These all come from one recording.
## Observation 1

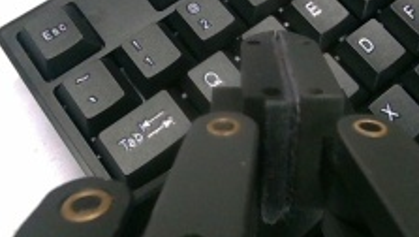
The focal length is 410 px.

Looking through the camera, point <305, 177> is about 3.4 inches away.
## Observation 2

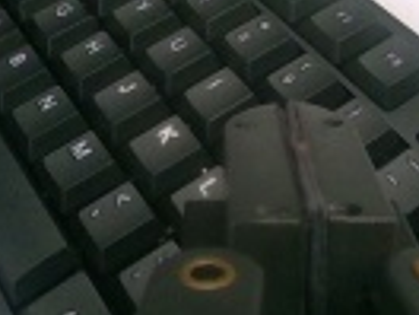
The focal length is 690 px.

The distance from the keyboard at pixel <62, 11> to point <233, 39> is 2.0 inches.
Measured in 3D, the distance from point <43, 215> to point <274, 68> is 2.7 inches.
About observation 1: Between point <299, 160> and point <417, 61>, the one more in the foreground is point <299, 160>.
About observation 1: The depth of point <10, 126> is 5.2 inches.
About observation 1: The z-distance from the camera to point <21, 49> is 4.9 inches.
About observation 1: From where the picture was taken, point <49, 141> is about 5.2 inches away.
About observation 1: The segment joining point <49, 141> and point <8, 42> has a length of 1.3 inches.
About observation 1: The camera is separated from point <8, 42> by 4.9 inches.
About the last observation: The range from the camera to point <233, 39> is 7.2 inches.
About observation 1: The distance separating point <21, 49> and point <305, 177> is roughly 3.6 inches.
